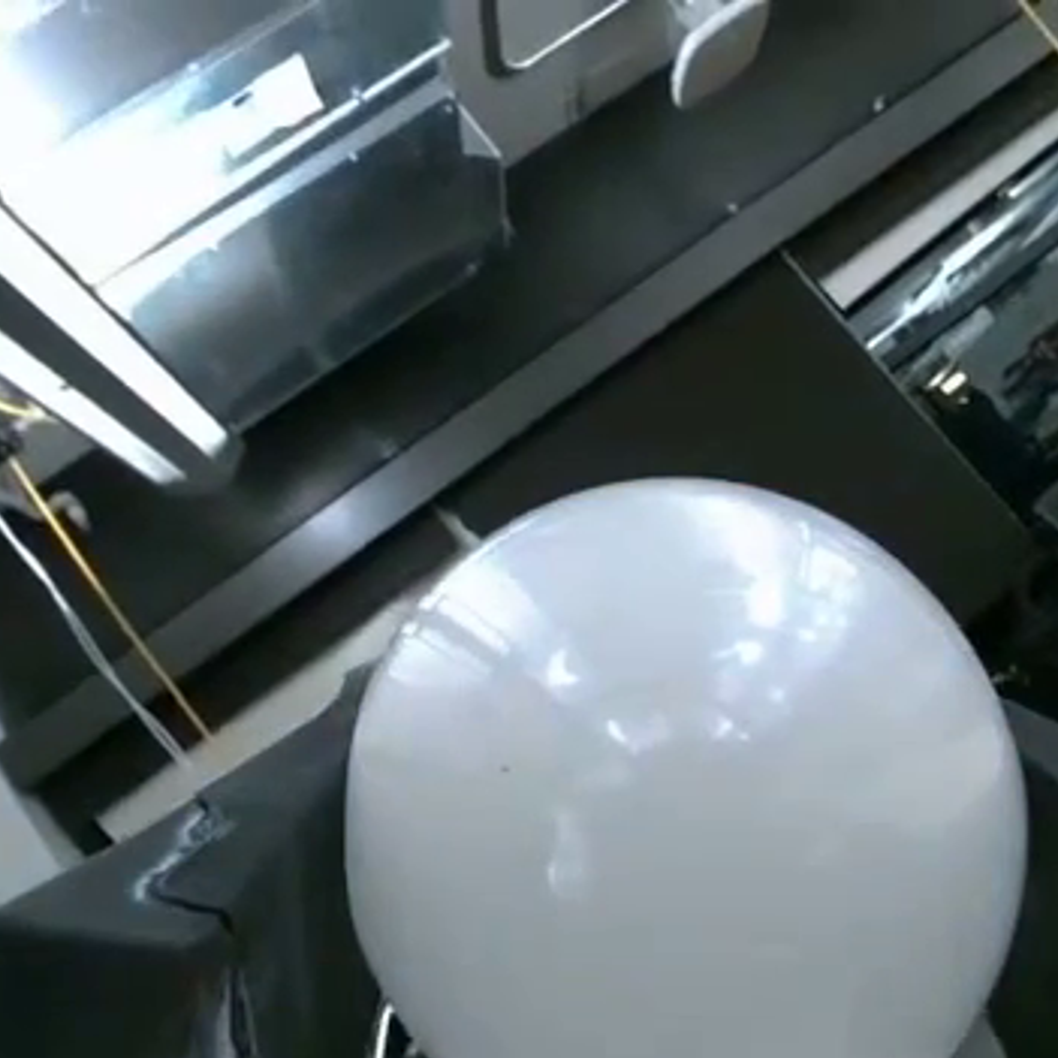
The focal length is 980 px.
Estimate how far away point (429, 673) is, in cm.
8.1
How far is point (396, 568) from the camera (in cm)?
313.1
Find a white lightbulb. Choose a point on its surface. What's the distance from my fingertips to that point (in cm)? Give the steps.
Where the fingertips would meet: at (663, 713), depth ≈ 10.9 cm
White lightbulb: at (688, 854), depth ≈ 7.2 cm
Ahead = object depth - fingertip depth = 7.2 - 10.9 = -3.7 cm
Right of the fingertips ≈ -0.2 cm
Down from the fingertips ≈ 0.4 cm
Total distance = √(ahead² + right² + down²) = √((-3.7)² + (-0.2)² + 0.4²) = 3.7 cm
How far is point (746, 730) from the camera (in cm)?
7.4
